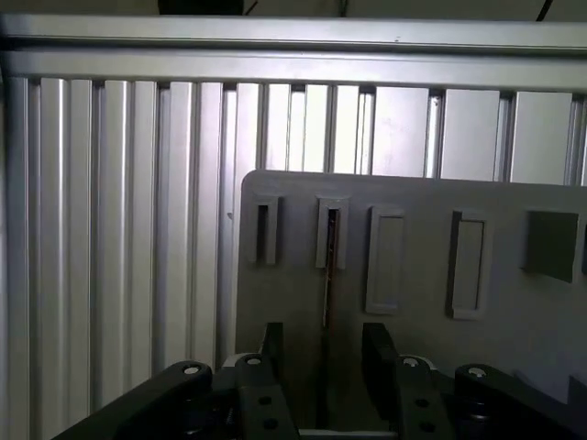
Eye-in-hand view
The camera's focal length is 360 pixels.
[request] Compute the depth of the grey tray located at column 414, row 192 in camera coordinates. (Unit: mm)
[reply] Roughly 200 mm.
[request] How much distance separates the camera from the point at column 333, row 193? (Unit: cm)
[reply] 20.2 cm, roughly.
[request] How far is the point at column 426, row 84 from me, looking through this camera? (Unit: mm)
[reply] About 204 mm from the camera.
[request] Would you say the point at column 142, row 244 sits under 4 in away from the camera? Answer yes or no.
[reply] No
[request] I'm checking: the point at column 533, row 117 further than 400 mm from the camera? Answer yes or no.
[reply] No
